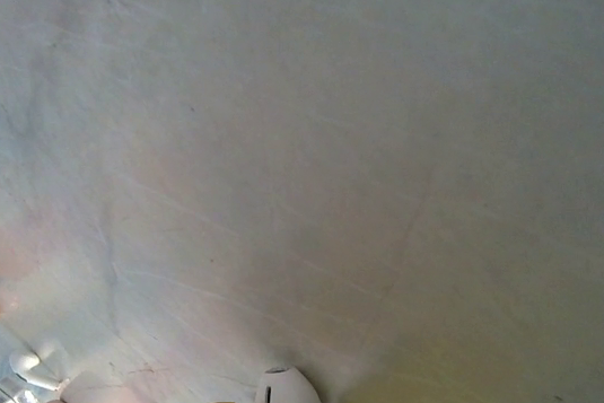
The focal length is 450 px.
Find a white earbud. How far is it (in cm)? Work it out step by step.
Position in the image: (23, 364)
Endpoints: (14, 352), (52, 390)
Size in the image = sqrt((52 - 14)^2 + (390 - 352)^2) = 54 px
Actual size ≈ 3.1 cm
Distance = focal length * actual size / size in the image = 450 * 3.1 / 54 = 25.8 cm
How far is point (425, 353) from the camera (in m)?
0.068
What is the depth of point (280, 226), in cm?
7.2
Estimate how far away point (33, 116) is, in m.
0.102
